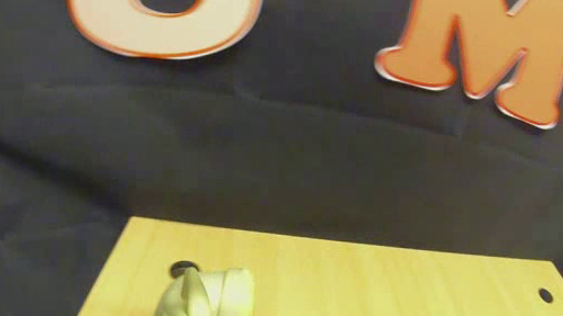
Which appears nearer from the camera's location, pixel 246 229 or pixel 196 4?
pixel 196 4

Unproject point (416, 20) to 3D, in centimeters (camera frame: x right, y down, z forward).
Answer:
(19.6, -22.2, 43.4)

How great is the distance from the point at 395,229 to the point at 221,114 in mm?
415

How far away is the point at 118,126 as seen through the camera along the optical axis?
52.5 centimetres

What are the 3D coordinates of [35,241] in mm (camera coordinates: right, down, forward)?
(-510, 186, 584)

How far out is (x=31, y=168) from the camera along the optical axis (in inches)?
21.49

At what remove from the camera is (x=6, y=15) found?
38.3 cm

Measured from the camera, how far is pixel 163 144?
554 mm

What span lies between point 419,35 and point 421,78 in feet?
0.240

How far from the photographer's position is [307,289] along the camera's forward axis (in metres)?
0.572

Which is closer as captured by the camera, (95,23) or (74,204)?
(95,23)

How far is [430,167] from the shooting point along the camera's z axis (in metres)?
0.573

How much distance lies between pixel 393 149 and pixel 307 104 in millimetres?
161

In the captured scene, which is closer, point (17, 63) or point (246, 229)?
point (17, 63)

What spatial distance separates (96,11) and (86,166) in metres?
0.316

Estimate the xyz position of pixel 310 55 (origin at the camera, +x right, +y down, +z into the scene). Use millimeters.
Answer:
(48, -168, 491)

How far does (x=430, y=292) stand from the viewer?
0.608 metres

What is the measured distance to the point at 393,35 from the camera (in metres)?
0.447

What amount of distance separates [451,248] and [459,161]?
254mm

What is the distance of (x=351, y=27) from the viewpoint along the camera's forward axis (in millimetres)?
455

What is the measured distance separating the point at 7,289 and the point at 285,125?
724mm
